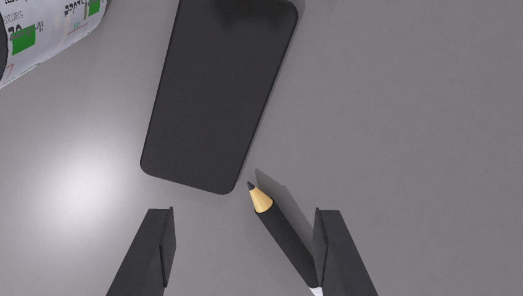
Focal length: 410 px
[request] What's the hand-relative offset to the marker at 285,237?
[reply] That's 1.1 in right, 5.1 in down and 5.9 in forward.
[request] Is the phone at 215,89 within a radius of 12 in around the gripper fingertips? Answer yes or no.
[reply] yes
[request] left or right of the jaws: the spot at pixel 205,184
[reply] It's left for the spot at pixel 205,184.
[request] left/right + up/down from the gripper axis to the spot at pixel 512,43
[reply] 6.9 in right and 0.7 in up in the end effector's frame.
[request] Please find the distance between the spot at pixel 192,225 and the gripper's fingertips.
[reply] 8.6 in away.
